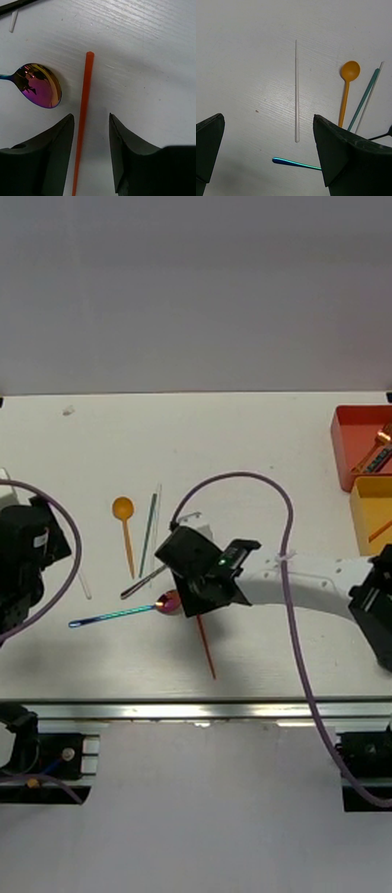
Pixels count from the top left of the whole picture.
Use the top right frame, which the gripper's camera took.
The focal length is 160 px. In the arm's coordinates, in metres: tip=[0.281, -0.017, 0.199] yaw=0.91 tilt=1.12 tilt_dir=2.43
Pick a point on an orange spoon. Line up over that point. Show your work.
Orange spoon: pixel (347, 87)
Going straight down, the gripper lands at: (262, 128)
Offset right in the image ≈ 0.186 m
Offset up in the image ≈ 0.091 m
Image right, in the arm's axes = (cos(yaw), sin(yaw)) = (cos(0.91), sin(0.91)) = (0.614, 0.790)
Image up, in the arm's axes = (-sin(yaw), cos(yaw)) = (-0.790, 0.614)
Move = offset right * image right + offset up * image up = 0.186 * (0.614, 0.790) + 0.091 * (-0.790, 0.614) = (0.042, 0.203) m
New position = tip + move = (0.281, -0.017) + (0.042, 0.203) = (0.323, 0.186) m
Length of the move = sqrt(0.042^2 + 0.203^2) = 0.207 m
Lined up before moving (within 0.02 m)? 0.207 >= 0.02, so no
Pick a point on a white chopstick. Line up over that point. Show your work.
White chopstick: pixel (296, 90)
Going straight down, the gripper lands at: (262, 128)
Offset right in the image ≈ 0.073 m
Offset up in the image ≈ 0.084 m
Image right, in the arm's axes = (cos(yaw), sin(yaw)) = (cos(0.91), sin(0.91)) = (0.614, 0.790)
Image up, in the arm's axes = (-sin(yaw), cos(yaw)) = (-0.790, 0.614)
Move = offset right * image right + offset up * image up = 0.073 * (0.614, 0.790) + 0.084 * (-0.790, 0.614) = (-0.022, 0.109) m
New position = tip + move = (0.281, -0.017) + (-0.022, 0.109) = (0.259, 0.092) m
Length of the move = sqrt((-0.022)^2 + 0.109^2) = 0.111 m
Lined up before moving (within 0.02 m)? 0.111 >= 0.02, so no
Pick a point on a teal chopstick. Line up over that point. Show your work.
Teal chopstick: pixel (363, 99)
Going straight down, the gripper lands at: (262, 128)
Offset right in the image ≈ 0.225 m
Offset up in the image ≈ 0.067 m
Image right, in the arm's axes = (cos(yaw), sin(yaw)) = (cos(0.91), sin(0.91)) = (0.614, 0.790)
Image up, in the arm's axes = (-sin(yaw), cos(yaw)) = (-0.790, 0.614)
Move = offset right * image right + offset up * image up = 0.225 * (0.614, 0.790) + 0.067 * (-0.790, 0.614) = (0.085, 0.219) m
New position = tip + move = (0.281, -0.017) + (0.085, 0.219) = (0.366, 0.202) m
Length of the move = sqrt(0.085^2 + 0.219^2) = 0.235 m
Lined up before moving (within 0.02 m)? 0.235 >= 0.02, so no
